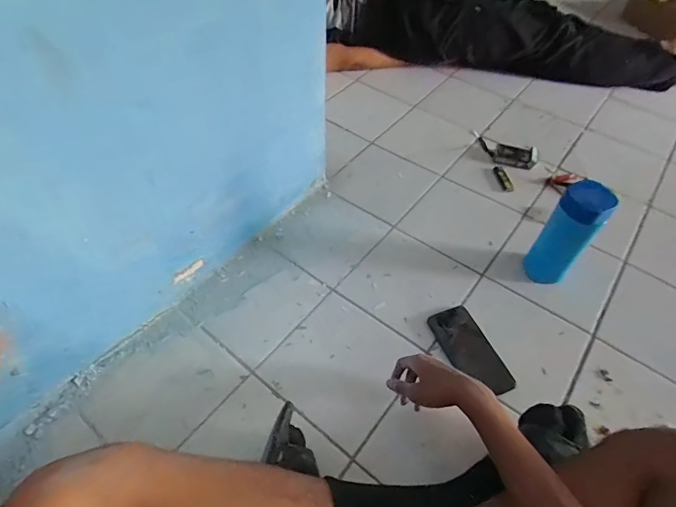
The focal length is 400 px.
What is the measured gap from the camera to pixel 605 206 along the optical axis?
0.587 m

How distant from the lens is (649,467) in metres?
0.412

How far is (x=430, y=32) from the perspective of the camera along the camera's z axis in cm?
108.3

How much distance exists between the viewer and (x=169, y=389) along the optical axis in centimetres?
62.9

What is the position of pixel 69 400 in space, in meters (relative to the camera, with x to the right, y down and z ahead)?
(-0.406, 0.222, 0.608)

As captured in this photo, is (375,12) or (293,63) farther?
(375,12)

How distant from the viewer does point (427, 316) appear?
2.244 feet

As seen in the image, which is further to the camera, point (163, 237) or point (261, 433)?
point (163, 237)

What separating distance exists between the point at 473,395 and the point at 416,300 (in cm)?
26.6

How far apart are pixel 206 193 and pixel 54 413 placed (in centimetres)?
39.9

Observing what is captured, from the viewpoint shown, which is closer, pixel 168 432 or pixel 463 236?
pixel 168 432

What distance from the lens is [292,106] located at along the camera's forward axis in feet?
2.366

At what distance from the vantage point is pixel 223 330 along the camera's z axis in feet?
2.250

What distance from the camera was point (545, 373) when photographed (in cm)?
62.8

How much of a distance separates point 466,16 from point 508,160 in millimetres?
422

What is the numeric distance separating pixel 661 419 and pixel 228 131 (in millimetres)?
801

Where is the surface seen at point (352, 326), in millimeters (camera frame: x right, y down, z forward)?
(25, 126, 690)

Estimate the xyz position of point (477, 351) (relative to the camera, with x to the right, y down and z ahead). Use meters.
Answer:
(0.226, 0.159, 0.638)

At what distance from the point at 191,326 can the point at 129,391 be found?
13.3 centimetres

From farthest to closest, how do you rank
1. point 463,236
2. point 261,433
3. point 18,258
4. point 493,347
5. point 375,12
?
point 375,12 → point 463,236 → point 493,347 → point 261,433 → point 18,258

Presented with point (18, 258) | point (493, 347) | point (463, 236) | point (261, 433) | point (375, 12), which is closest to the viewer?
point (18, 258)

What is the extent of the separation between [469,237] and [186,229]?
56.0 cm

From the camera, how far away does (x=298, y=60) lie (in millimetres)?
679
